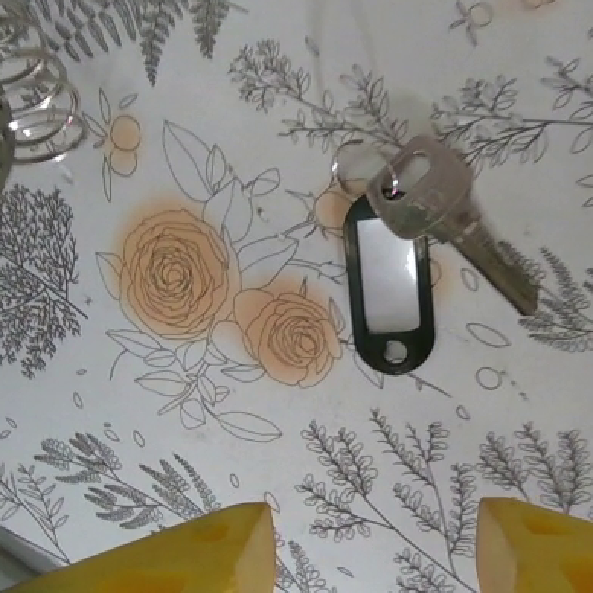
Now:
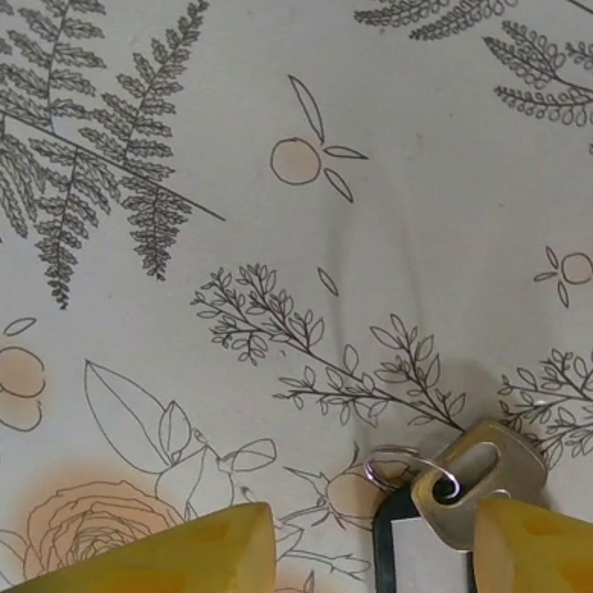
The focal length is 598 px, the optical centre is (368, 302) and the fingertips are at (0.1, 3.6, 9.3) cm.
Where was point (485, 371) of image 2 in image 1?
[420, 100]
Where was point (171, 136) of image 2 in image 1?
out of view
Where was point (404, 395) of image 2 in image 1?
[365, 125]
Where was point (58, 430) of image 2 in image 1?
[146, 173]
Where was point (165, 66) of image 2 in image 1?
out of view
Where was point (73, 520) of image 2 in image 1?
[151, 242]
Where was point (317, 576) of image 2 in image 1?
[309, 282]
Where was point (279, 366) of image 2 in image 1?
[282, 111]
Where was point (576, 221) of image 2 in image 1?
out of view
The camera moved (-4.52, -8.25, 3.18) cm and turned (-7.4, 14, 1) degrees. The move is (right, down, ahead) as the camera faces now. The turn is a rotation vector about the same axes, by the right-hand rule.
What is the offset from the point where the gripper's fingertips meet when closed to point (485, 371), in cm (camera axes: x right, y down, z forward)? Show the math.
Same point in image 1: (420, 100)
Lens distortion: small
Corrected for the turn = (420, 100) rotated by (7.4, -14, -1) degrees = (267, 7)
Parallax in y = 7 - 371 = -364 px
Pixels from centre = 7 - 302 = -295 px
Depth = (focal length * move down - pixels from centre * move ahead) / parallax = (598 * (-8.25) - (-295) * 3.18) / (-364) = (-4933.5 - (-938.1)) / (-364) = -3995.4 / (-364) = 11.0 cm
Right of the camera = (x - centre x) * depth / focal length = (485 - 368) * 11.0 / 598 = 2.2 cm
Down from the camera = (y - centre y) * depth / focal length = (371 - 302) * 11.0 / 598 = 1.3 cm
Offset = (right, down, depth) - fingertips = (2.2, 1.3, 11.0) - (0.1, 3.6, 9.3) = (2.1, -2.3, 1.7) cm
If I closed now, would that point be between the fingertips? no
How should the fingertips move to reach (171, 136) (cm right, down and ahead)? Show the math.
Same point in image 1: out of view, so can't triangulate
Estimated depth ~ 10.1 cm
Right of the camera = (x - centre x) * depth / focal length = (171 - 368) * 10.1 / 598 = -3.3 cm
Down from the camera = (y - centre y) * depth / focal length = (136 - 302) * 10.1 / 598 = -2.8 cm
Offset = (right, down, depth) - fingertips = (-3.3, -2.8, 10.1) - (0.1, 3.6, 9.3) = (-3.4, -6.4, 0.8) cm
If I closed now, would that point be between the fingertips? no
